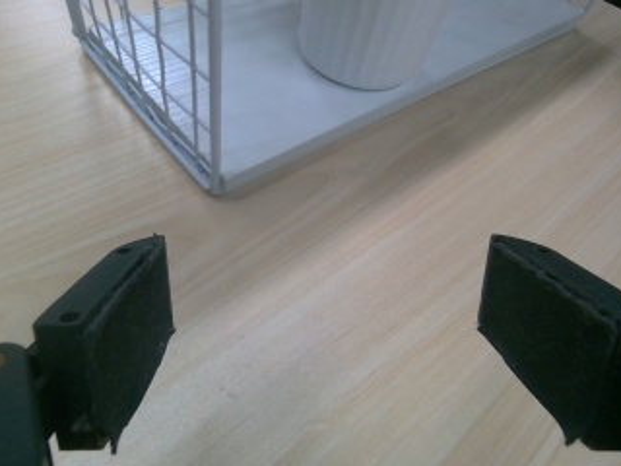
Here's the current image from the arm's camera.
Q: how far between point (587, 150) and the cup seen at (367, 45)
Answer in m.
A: About 0.172 metres.
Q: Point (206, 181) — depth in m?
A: Maybe 0.206 metres.
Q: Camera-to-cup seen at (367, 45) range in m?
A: Roughly 0.231 metres.
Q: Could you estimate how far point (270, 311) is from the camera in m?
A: 0.179 metres.
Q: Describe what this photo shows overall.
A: A pale wood-grain surface fills most of the view, with dark gripper fingers reaching in from the left and right. At the top is a light grey rack with a wire-grid side and a flat base, and a pale, ribbed round container stands on it.
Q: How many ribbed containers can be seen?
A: Just one
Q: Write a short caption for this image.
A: Open gripper near a wire-sided rack
